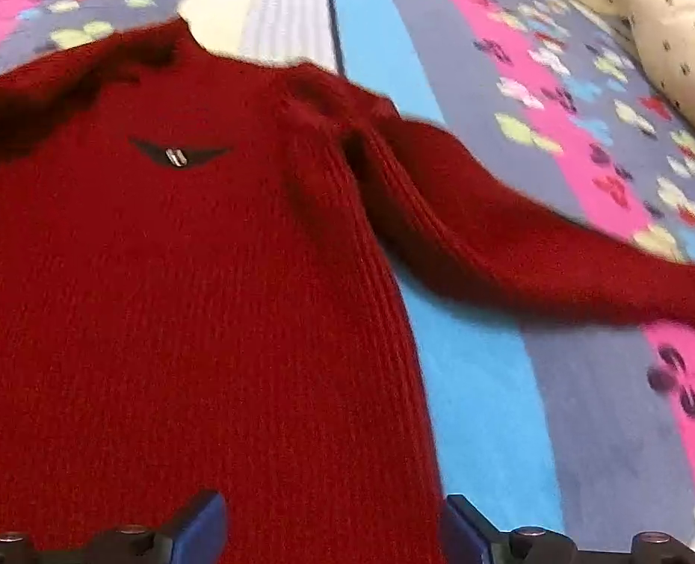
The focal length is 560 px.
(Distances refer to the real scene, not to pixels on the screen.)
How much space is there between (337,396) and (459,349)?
0.10m

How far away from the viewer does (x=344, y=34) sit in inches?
26.14

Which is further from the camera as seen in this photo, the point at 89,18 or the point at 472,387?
the point at 89,18

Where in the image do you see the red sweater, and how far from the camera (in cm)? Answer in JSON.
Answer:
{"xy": [79, 335], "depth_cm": 28.0}

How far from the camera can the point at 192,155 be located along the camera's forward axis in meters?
0.40

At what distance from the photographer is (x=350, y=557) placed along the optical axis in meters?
0.23

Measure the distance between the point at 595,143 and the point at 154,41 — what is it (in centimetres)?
51.2

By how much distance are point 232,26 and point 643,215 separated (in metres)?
0.52

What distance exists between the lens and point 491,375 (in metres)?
0.34

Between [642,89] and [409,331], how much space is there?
824mm

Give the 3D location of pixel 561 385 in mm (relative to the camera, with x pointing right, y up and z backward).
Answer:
(141, -65, -345)

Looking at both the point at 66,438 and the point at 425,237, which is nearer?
the point at 66,438

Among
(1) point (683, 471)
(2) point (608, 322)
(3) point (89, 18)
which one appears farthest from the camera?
(3) point (89, 18)

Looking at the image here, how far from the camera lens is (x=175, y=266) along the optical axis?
0.33m

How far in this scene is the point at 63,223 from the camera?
33.2 cm

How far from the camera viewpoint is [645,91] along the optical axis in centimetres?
85.7

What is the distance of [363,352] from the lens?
0.31 m

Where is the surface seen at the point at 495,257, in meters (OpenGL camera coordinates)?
(0.103, 0.019, -0.384)

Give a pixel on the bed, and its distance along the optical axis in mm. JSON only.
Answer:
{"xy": [602, 395], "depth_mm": 348}
